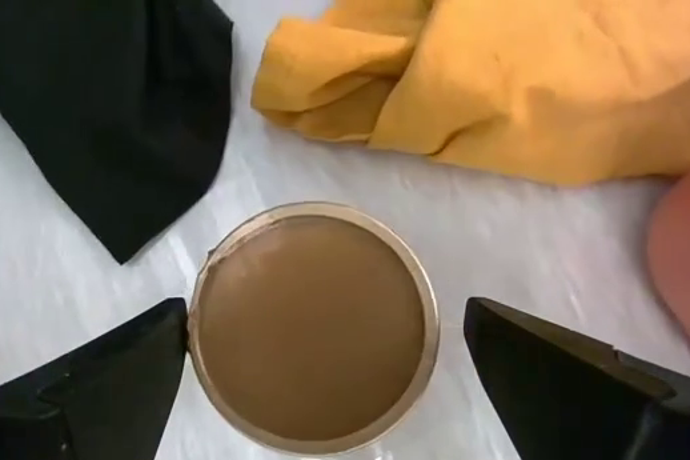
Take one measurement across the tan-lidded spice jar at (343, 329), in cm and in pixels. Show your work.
Real size: about 5.9 cm
Endpoints: (188, 329), (438, 329)
Size in pixels = 438 - 188 = 250 px
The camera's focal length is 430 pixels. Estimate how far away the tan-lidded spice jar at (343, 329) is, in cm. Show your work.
Distance = focal length * real size / size in pixels = 430 * 5.9 / 250 = 10.1 cm
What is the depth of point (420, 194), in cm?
21.6
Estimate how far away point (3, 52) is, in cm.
20.2
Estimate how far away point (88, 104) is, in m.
0.202
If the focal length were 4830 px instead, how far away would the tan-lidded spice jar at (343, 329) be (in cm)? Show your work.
Distance = focal length * real size / size in pixels = 4830 * 5.9 / 250 = 114.0 cm
